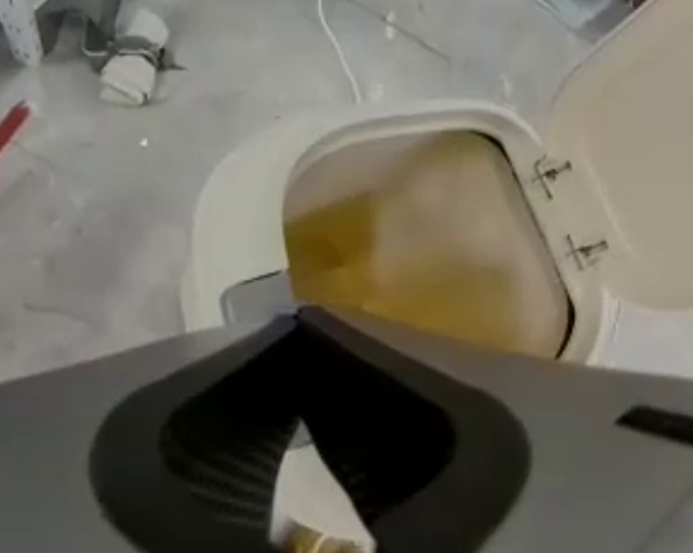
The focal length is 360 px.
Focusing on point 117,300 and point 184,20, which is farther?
point 184,20

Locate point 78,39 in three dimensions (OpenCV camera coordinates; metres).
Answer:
(-0.428, -0.346, 0.393)

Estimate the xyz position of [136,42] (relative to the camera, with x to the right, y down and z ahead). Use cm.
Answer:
(-31.7, -33.4, 40.7)

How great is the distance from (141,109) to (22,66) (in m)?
0.208

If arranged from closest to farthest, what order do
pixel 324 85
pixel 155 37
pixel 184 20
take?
1. pixel 155 37
2. pixel 184 20
3. pixel 324 85

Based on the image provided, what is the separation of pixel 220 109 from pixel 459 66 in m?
0.702

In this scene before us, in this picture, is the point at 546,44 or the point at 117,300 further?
the point at 546,44

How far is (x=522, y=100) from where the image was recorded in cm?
93.3

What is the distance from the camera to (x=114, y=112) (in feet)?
1.393

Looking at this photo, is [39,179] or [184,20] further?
[184,20]

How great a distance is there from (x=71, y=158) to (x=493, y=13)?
93.9cm

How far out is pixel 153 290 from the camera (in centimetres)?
43.9

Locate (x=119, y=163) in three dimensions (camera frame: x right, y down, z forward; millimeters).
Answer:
(-313, -139, 427)

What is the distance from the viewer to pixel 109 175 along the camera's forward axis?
418mm

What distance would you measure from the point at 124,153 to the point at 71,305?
0.218 meters

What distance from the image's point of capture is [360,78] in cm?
68.2

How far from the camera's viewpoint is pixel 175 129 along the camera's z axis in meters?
0.473

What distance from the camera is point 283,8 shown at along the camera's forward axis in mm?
611

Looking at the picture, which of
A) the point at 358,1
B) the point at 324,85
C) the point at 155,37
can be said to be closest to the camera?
the point at 155,37

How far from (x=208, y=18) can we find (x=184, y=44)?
0.090m

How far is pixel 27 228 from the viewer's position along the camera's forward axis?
36.0 centimetres

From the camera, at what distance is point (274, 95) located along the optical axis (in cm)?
57.1

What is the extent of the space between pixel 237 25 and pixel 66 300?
22.10 inches
